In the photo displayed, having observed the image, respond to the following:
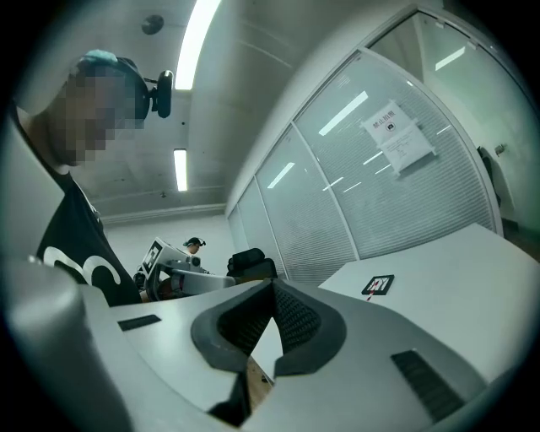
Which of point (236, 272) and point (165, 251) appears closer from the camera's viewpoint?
point (165, 251)

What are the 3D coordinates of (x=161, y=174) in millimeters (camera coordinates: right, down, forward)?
(-2941, -1114, 2674)

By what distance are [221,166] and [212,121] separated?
132.2 centimetres

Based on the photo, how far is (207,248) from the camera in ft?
11.276

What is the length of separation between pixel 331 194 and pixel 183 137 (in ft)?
9.930

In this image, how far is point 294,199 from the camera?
149.0 centimetres

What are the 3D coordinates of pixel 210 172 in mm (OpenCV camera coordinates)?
(-1722, -1220, 3265)

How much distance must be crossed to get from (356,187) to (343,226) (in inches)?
13.70

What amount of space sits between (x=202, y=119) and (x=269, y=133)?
4.836 feet

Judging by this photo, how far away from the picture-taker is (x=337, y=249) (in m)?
1.098

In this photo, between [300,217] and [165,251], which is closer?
[165,251]

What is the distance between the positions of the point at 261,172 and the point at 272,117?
86.7 centimetres

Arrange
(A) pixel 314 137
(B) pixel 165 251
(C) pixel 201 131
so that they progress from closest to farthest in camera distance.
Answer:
(B) pixel 165 251, (A) pixel 314 137, (C) pixel 201 131

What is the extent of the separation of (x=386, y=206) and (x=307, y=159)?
33.95 inches

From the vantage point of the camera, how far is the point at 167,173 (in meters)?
2.738

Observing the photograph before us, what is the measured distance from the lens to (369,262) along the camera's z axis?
2.477ft

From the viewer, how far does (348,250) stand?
100.6 cm

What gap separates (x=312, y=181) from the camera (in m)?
1.248

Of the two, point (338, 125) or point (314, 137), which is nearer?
point (338, 125)

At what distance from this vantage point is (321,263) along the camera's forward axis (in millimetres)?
1273

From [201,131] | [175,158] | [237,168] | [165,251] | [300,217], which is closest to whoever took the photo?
[165,251]

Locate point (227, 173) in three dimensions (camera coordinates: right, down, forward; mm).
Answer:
(-1300, -1245, 3499)

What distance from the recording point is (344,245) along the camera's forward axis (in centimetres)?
103.9
